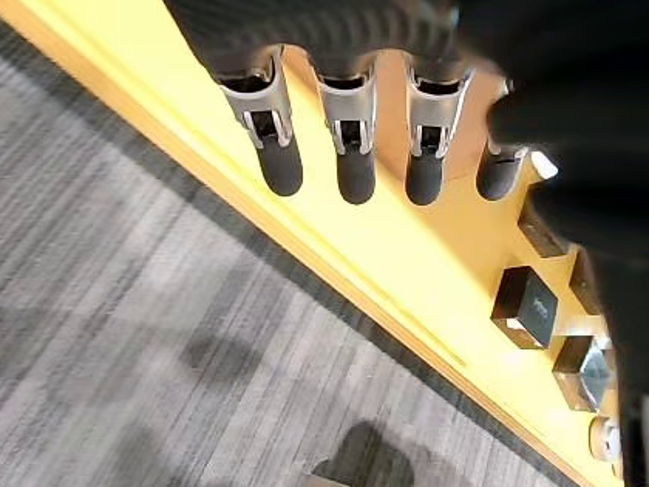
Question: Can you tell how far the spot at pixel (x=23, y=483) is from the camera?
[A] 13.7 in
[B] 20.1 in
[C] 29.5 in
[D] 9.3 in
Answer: [B] 20.1 in

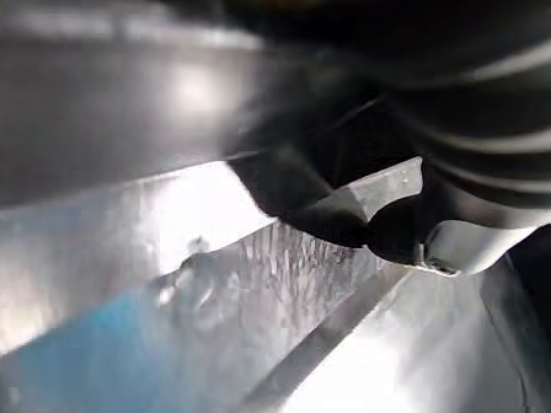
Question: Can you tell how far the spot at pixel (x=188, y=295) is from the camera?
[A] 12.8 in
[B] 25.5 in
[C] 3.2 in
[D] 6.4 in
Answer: [C] 3.2 in

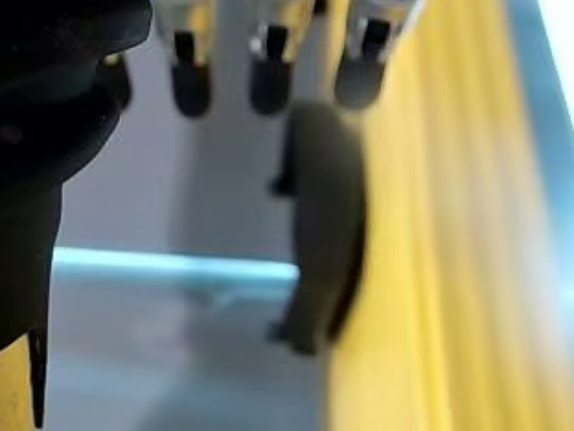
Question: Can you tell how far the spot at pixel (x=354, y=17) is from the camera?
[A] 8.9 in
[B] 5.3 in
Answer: [B] 5.3 in

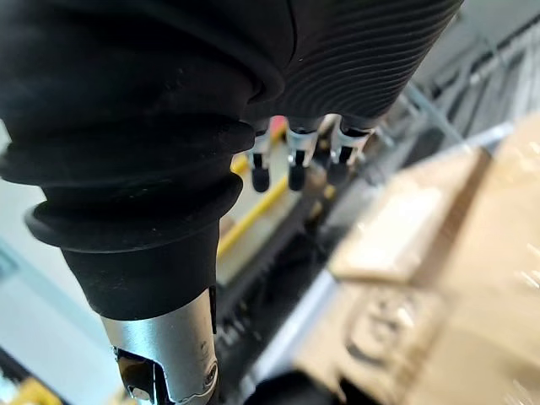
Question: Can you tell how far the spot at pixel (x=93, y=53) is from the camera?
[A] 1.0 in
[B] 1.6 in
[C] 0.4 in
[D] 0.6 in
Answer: [B] 1.6 in

